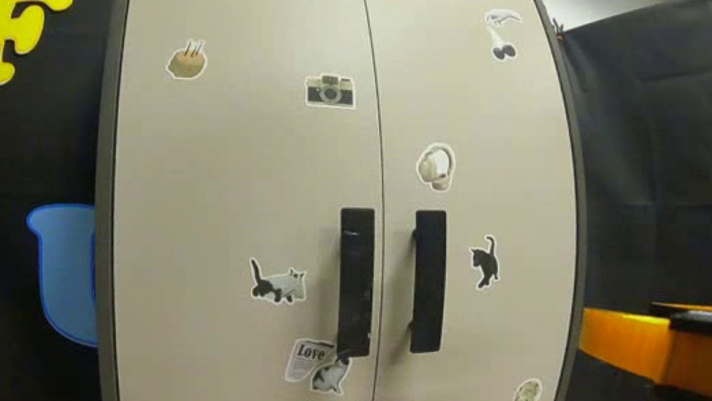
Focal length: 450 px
How far would I have to move to get from the point at column 375, row 225 to the point at column 388, row 100 in a straight line? Report lengths in centimetres.
14.3 cm
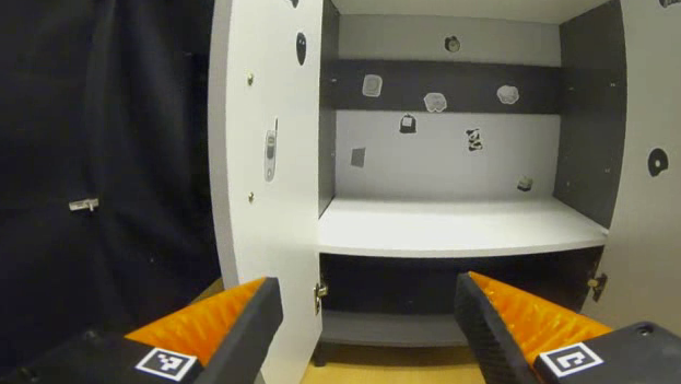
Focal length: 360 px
How far would I have to move to get from the point at column 224, row 329 to the point at column 407, row 283 in a straight line? Report lengths in centimetres.
72.1 cm
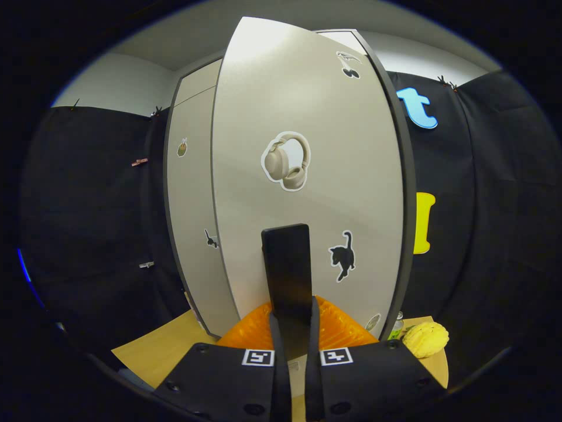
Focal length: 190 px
How far would I have to move to get from the point at column 156, row 106 to the point at column 440, row 205 in a straight line? Report lengths in centimetres.
181.0 cm
